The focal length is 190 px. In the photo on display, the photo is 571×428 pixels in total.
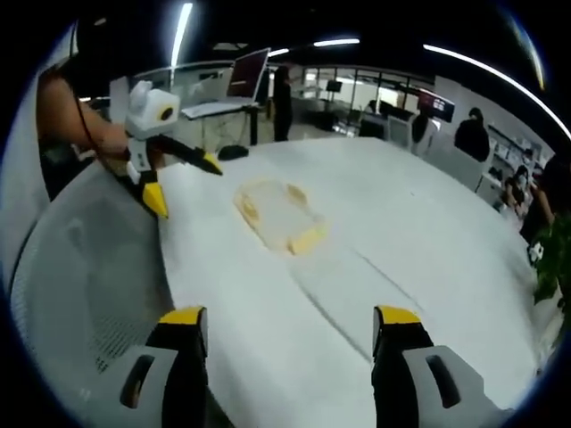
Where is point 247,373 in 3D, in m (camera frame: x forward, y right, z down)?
(0.137, -0.039, 0.153)

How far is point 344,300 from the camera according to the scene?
0.696ft

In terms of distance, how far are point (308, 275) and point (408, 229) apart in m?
0.245

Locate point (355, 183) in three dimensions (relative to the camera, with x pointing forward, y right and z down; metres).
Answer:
(0.468, 0.179, -0.093)

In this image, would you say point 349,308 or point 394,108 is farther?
point 394,108

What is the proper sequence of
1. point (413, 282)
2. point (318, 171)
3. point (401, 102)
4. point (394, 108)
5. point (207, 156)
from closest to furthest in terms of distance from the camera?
point (413, 282) → point (207, 156) → point (318, 171) → point (394, 108) → point (401, 102)

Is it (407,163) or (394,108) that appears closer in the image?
(407,163)

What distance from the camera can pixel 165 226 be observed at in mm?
287

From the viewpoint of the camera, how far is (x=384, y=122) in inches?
119.23

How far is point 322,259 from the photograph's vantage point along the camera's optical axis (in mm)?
265

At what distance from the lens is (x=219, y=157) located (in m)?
0.523

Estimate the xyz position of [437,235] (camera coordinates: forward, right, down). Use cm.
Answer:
(32.2, 33.4, 3.8)

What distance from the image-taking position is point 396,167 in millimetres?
638

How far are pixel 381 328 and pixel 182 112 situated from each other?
0.919m

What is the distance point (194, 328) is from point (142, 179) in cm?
21.2

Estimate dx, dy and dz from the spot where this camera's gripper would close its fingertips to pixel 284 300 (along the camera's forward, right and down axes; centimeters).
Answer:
(8.2, -1.5, 4.2)

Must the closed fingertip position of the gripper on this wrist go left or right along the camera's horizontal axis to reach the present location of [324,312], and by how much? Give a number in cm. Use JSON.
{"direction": "right", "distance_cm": 3.2}

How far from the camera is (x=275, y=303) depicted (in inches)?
8.11

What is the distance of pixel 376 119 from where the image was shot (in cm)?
320.2

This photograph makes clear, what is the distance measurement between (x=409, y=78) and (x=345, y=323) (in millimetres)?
5603

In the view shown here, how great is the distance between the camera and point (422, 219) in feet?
1.202

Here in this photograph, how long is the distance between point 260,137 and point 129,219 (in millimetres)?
3334

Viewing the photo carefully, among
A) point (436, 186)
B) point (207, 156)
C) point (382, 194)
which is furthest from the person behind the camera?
point (436, 186)

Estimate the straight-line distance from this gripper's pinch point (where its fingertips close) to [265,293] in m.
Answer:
0.102

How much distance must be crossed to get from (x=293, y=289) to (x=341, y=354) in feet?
0.328

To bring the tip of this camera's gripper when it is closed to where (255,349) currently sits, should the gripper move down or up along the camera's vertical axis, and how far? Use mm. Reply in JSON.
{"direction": "down", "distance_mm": 81}
